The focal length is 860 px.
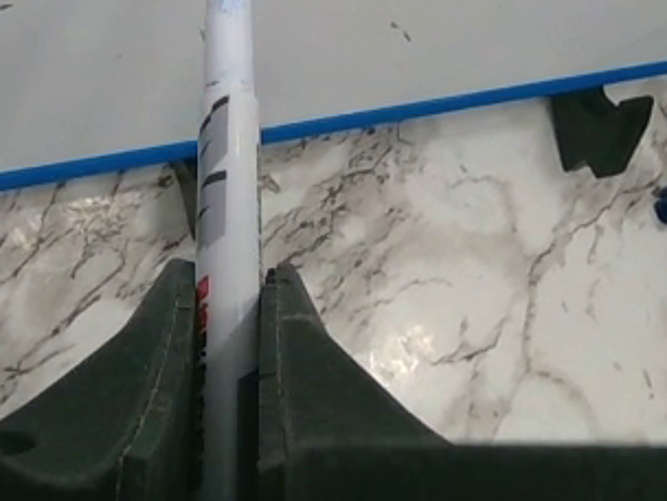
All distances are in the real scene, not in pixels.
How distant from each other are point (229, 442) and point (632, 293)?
247mm

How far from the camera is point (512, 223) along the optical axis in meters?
0.306

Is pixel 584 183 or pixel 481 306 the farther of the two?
pixel 584 183

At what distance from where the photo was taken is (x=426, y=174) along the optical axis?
11.58 inches

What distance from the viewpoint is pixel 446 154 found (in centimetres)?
29.9

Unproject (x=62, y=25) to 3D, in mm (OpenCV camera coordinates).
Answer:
(-63, -52, 193)

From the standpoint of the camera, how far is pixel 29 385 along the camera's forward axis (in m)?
0.230

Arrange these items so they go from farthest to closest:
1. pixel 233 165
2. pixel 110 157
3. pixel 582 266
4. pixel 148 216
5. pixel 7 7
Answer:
pixel 582 266 → pixel 148 216 → pixel 110 157 → pixel 7 7 → pixel 233 165

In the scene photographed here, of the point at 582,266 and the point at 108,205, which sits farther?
the point at 582,266

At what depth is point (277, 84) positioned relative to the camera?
234mm

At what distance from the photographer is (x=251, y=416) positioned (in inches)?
4.39

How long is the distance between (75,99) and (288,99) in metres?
0.060

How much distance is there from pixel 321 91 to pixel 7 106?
87 millimetres

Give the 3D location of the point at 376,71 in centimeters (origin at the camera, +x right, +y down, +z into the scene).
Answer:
(1.2, -5.2, 24.6)

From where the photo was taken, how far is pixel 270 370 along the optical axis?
0.322 feet

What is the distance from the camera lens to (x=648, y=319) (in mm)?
326

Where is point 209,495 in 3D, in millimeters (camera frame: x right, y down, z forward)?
(-15, 29, 106)

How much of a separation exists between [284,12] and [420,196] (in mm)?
95

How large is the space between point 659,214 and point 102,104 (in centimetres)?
22.1

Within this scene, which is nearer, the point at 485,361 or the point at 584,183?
the point at 485,361

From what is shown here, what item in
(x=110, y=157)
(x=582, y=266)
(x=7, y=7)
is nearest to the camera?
(x=7, y=7)

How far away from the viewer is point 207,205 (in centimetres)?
13.0
